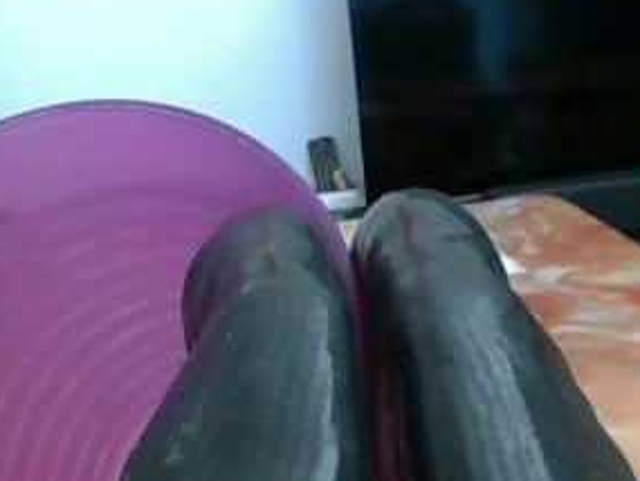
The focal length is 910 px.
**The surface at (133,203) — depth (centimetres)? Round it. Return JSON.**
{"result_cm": 12}

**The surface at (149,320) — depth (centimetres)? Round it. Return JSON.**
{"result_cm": 12}

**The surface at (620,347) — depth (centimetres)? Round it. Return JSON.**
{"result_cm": 56}

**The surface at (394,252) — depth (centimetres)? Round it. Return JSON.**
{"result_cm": 9}

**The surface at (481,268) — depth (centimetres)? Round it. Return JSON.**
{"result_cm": 8}

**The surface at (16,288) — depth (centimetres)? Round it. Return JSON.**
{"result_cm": 12}

